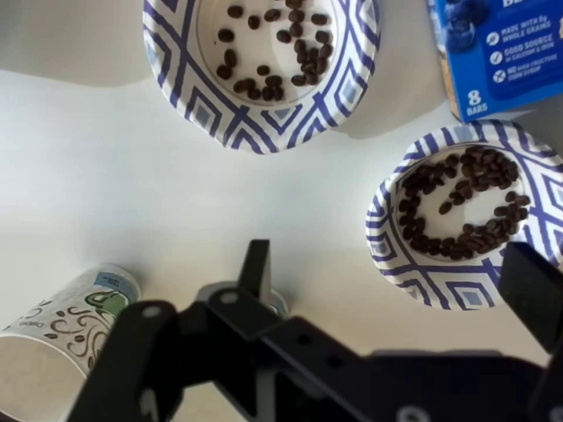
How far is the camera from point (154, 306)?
110 mm

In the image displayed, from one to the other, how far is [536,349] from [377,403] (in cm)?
38.7

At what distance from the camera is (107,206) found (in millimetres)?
377

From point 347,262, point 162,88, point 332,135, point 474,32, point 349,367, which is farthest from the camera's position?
point 347,262

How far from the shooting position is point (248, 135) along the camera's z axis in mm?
301

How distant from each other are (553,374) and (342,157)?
265 mm

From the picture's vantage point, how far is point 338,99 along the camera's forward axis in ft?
0.93

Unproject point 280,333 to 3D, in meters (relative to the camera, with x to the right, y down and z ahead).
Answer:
(0.000, 0.027, 0.093)

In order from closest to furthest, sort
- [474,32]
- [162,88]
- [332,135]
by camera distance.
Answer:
[474,32] → [162,88] → [332,135]

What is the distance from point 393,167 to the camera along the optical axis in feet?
1.08

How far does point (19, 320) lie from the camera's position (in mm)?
317

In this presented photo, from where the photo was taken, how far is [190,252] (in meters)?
0.39

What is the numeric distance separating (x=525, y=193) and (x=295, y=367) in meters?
0.30

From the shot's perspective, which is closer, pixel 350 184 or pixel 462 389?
pixel 462 389

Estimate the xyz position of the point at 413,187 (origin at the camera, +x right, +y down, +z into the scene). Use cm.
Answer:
(10.2, -1.8, 32.7)

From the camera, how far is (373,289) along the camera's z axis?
378mm

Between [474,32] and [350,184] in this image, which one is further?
[350,184]

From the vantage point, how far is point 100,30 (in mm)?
316

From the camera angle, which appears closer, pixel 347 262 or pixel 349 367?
pixel 349 367

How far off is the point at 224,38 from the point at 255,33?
0.89 inches

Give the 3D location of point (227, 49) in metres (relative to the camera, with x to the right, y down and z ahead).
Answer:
(-0.038, -0.115, 0.309)

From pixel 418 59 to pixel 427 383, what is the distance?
0.26 metres

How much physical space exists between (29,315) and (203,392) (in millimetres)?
203
